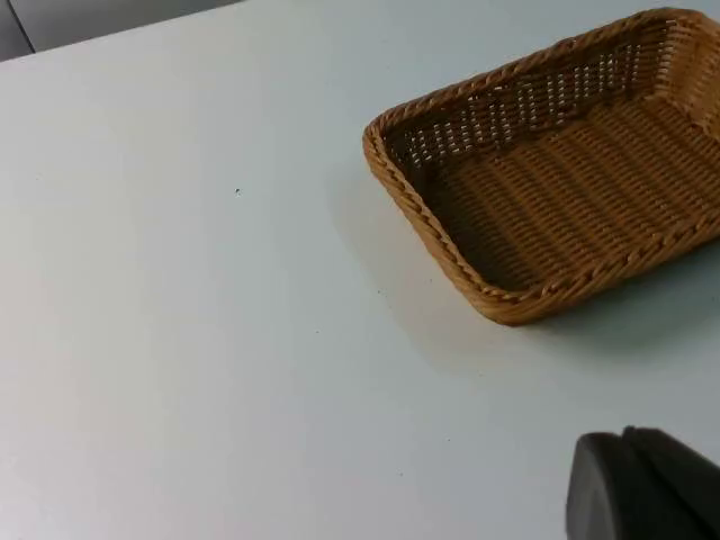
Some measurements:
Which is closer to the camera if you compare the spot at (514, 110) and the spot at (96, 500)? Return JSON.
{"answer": "spot at (96, 500)"}
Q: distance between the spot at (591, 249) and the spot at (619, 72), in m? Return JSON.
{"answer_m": 0.167}
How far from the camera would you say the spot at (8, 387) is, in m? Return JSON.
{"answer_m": 0.464}
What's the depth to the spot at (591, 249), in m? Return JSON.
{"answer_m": 0.488}
